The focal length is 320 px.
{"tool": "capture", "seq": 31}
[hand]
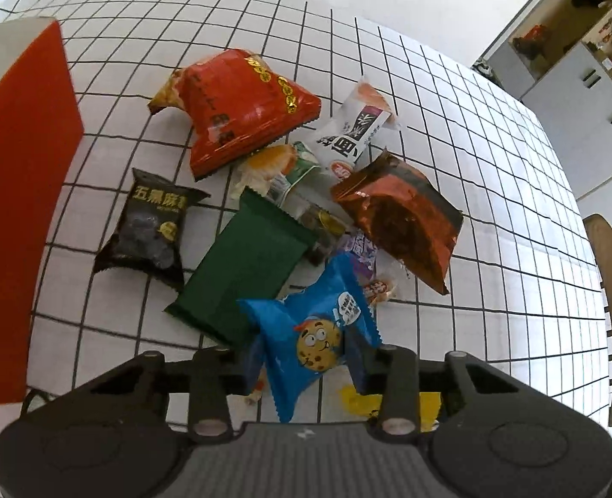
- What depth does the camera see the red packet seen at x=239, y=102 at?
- About 18 centimetres.
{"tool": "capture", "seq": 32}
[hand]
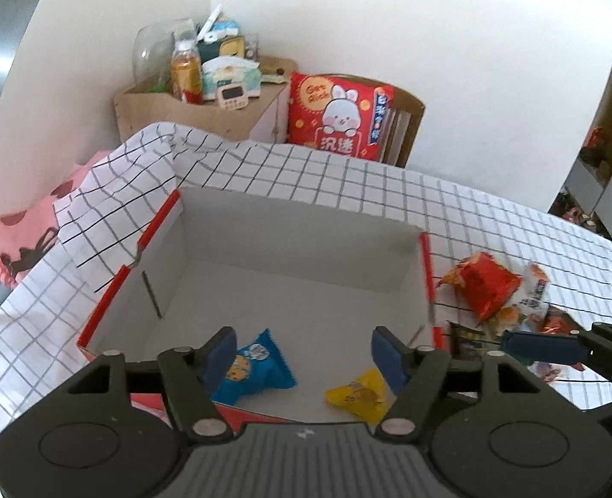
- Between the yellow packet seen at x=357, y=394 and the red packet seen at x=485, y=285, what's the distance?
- About 21 centimetres.
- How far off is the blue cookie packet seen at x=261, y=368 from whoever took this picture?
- About 27 centimetres.
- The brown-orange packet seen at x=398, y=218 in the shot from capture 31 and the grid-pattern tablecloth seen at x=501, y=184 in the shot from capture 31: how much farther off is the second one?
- About 14 centimetres.
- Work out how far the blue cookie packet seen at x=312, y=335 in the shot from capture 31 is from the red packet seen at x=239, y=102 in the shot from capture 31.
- About 15 centimetres.
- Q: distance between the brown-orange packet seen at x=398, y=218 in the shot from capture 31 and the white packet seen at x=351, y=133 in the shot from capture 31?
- About 8 centimetres.
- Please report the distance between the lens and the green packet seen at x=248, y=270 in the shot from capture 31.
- About 18 centimetres.
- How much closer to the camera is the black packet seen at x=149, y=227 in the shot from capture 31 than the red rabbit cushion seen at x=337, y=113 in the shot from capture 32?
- 83 centimetres.
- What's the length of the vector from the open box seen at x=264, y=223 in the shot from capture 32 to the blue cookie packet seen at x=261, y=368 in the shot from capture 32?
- About 16 centimetres.
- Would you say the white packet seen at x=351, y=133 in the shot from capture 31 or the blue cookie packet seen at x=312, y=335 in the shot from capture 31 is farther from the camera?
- The white packet.
